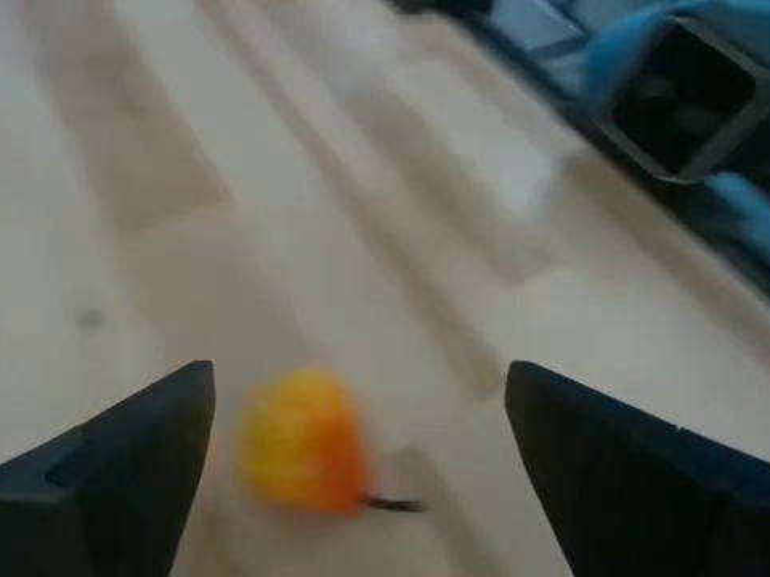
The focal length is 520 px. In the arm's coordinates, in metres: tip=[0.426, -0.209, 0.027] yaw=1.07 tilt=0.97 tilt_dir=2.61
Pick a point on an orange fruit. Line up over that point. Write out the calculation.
Orange fruit: at (299, 441)
Where the gripper would land: (357, 440)
Gap right in the picture ≈ -0.014 m
Gap up in the picture ≈ -0.010 m
Picture right, in the arm's axes = (cos(yaw), sin(yaw)) = (cos(1.07), sin(1.07)) = (0.480, 0.877)
Picture up, in the arm's axes = (-sin(yaw), cos(yaw)) = (-0.877, 0.480)
Move = gap right × picture right + gap up × picture up = -0.014 × (0.480, 0.877) + (-0.010) × (-0.877, 0.480) = (0.002, -0.017) m
Goal = tip + move = (0.426, -0.209) + (0.002, -0.017) = (0.428, -0.226) m
Length of the move = √(0.002² + (-0.017)²) = 0.017 m
Lined up already (within 0.02 m)? 0.017 < 0.02, so yes
